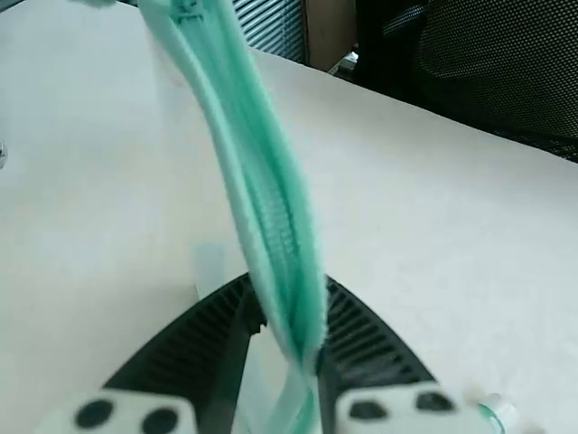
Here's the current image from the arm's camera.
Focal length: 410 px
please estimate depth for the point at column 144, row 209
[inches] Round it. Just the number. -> 13
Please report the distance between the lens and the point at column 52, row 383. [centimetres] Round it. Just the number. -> 25
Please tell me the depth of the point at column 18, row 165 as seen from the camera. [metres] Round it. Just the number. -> 0.35
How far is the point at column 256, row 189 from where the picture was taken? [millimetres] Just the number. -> 104
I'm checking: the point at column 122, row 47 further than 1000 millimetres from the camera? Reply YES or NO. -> NO.
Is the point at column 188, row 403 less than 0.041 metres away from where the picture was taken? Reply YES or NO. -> NO.
